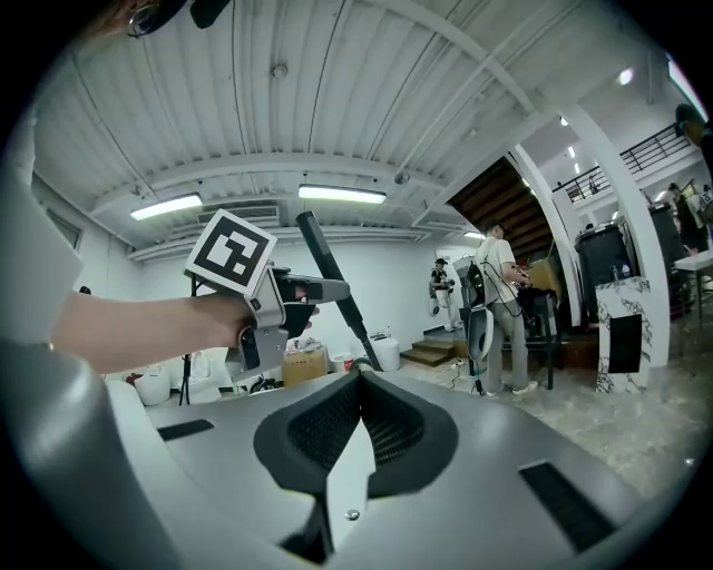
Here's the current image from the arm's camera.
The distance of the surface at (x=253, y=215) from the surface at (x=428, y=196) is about three hundred eighty-one centimetres.
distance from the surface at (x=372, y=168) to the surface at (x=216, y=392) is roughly five hundred one centimetres
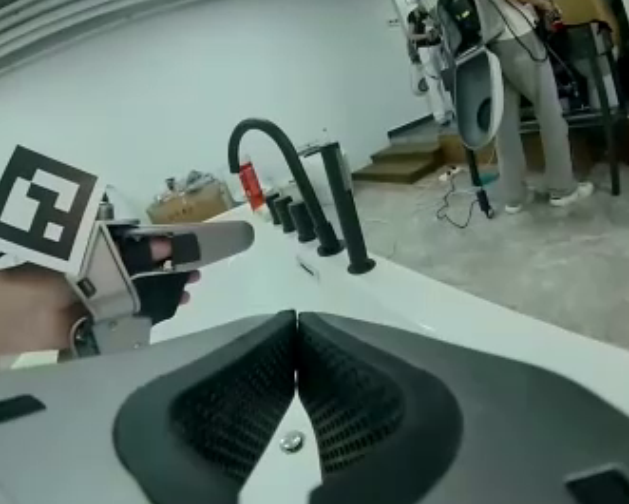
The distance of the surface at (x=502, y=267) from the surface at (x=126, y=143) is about three hundred seventy-five centimetres.
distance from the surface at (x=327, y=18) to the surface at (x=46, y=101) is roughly four hundred six centimetres
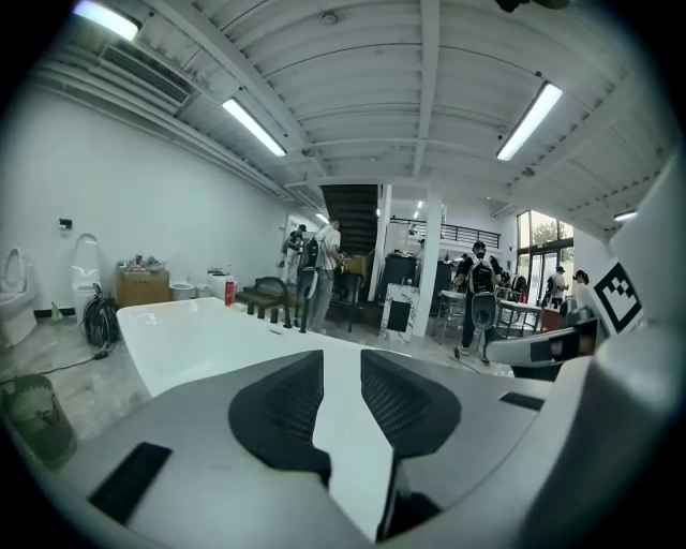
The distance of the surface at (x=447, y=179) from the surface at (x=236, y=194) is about five hundred eleven centimetres.
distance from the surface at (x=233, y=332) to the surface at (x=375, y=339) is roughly two hundred thirty-eight centimetres
